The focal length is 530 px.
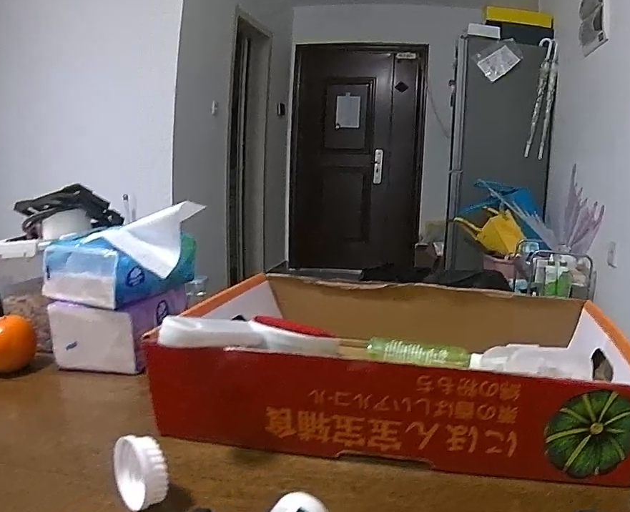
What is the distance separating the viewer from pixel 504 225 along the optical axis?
8.513 ft

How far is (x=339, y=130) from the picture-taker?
4.886 metres

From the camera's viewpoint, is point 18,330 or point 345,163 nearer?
point 18,330

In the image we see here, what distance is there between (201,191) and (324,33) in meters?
2.386

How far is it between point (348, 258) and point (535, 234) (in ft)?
9.107

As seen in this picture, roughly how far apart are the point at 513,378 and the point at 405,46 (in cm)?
487.6

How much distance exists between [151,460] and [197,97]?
309.5 cm

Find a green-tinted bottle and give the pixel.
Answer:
(420,350)

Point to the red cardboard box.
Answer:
(395,427)

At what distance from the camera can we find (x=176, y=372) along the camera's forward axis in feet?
1.122

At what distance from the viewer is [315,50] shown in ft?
15.783

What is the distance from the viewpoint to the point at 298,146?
4.970 meters

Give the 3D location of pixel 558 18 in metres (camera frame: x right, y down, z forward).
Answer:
(1.346, -1.513, 2.734)

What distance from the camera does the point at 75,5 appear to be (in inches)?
109.58

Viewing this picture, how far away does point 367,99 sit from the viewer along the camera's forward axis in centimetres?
480.5

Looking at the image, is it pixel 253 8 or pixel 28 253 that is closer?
pixel 28 253

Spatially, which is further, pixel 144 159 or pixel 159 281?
pixel 144 159

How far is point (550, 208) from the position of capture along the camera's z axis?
8.996ft

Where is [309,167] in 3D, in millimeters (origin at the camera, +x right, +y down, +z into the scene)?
(-68, -834, 4978)
